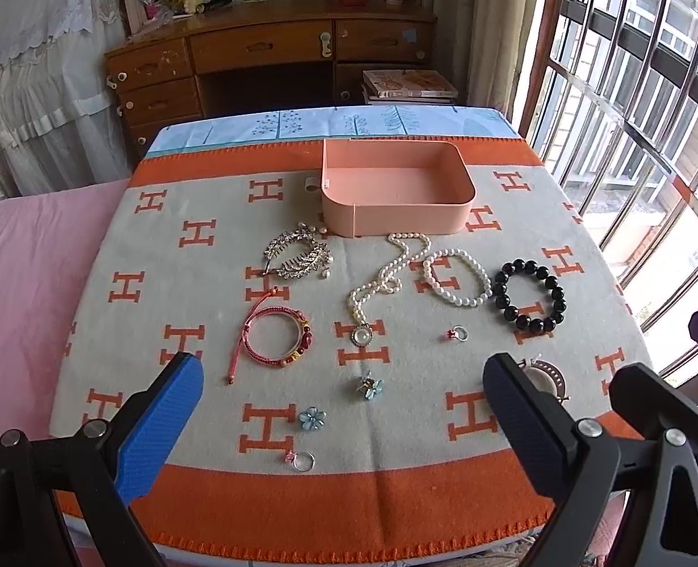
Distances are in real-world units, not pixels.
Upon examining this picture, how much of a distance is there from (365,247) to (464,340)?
0.149m

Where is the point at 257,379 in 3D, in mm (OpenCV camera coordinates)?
(-81, 87, 299)

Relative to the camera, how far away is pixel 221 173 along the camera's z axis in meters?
0.465

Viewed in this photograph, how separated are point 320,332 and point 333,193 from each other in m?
0.192

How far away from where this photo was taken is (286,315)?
33.6 centimetres

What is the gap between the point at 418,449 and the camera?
26.3 centimetres

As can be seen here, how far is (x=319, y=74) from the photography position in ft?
3.744

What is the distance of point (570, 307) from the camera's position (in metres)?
0.337

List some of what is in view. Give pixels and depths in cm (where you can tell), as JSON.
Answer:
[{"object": "wooden desk", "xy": [268, 46], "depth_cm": 94.0}, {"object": "silver leaf brooch", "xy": [297, 255], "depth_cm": 38.0}, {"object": "pearl necklace", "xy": [391, 265]}, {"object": "small table", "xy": [217, 131], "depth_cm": 53.8}, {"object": "empty pink tray", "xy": [347, 217], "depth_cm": 36.9}, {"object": "barred window", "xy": [666, 93]}]

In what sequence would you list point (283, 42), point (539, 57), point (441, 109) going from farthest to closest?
1. point (283, 42)
2. point (539, 57)
3. point (441, 109)

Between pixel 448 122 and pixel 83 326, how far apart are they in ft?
2.090

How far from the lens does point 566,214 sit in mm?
422

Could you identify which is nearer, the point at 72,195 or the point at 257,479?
the point at 257,479

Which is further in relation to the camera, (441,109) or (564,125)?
(564,125)

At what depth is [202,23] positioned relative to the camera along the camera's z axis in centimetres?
90.0

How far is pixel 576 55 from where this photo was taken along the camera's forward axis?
62.3 centimetres

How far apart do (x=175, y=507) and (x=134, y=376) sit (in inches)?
5.32

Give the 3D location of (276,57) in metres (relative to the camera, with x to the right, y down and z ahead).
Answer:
(-0.244, -0.750, 0.976)
